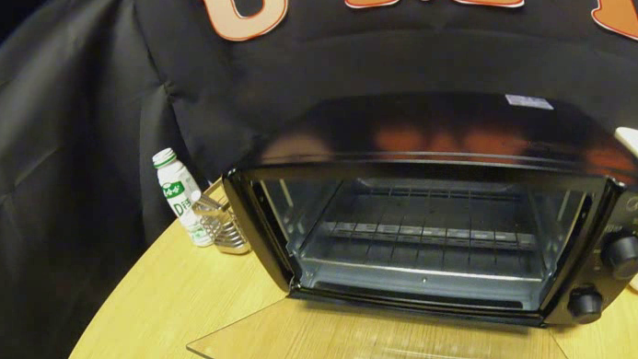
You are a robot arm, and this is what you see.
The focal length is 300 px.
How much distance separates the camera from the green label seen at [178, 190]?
Roughly 0.402 meters.

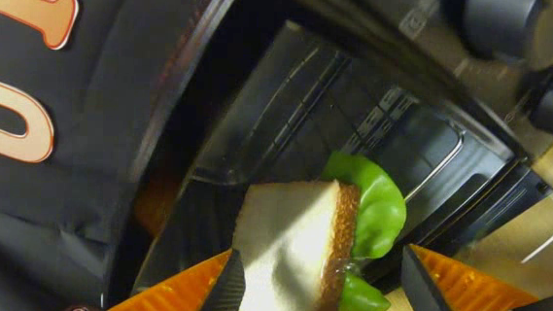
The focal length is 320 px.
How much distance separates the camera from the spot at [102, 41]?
Roughly 0.451 meters.

